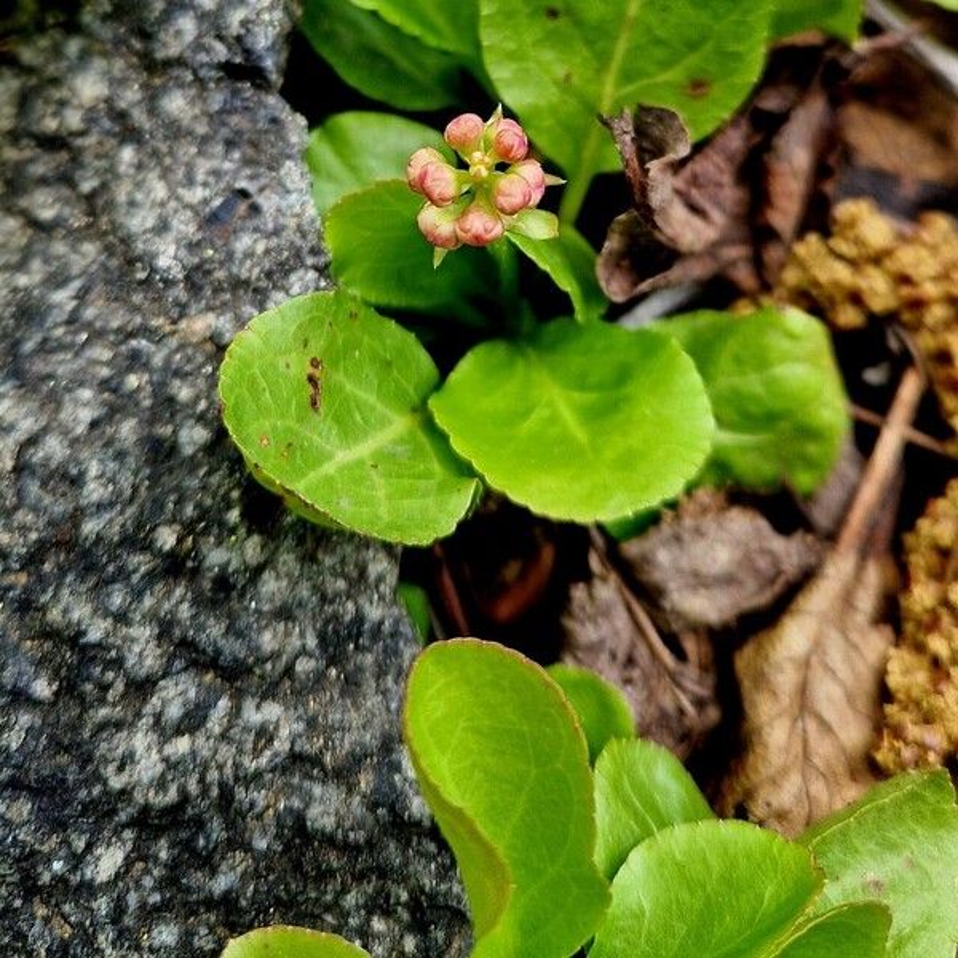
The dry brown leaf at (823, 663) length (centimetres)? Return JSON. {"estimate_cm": 5}
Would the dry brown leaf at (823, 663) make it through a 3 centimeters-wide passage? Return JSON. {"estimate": true}
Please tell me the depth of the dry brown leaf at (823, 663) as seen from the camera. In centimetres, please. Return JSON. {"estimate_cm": 21}
